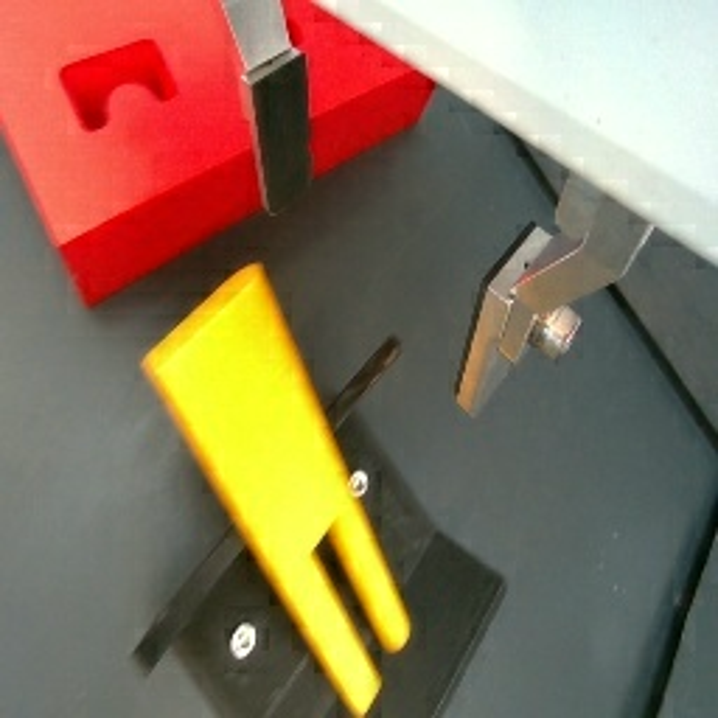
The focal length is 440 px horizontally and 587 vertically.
Relative to the camera, the spot at pixel [186, 200] sits at a depth of 20 centimetres.
Of the spot at pixel [371, 281] and the bar located at [281, 478], the lower depth value goes to the bar located at [281, 478].
Relative to the camera, the spot at pixel [144, 666] sits at a depth of 13 centimetres.
The bar located at [281, 478] and the spot at pixel [371, 281] are 14 centimetres apart.
The range from the camera to the spot at pixel [276, 335] is 14 centimetres.
Measured from the camera, the spot at pixel [413, 346] is 26 centimetres away.
Relative to the camera, the spot at pixel [340, 452] sits at a depth of 23 centimetres.
The spot at pixel [79, 475] is at a depth of 19 centimetres.
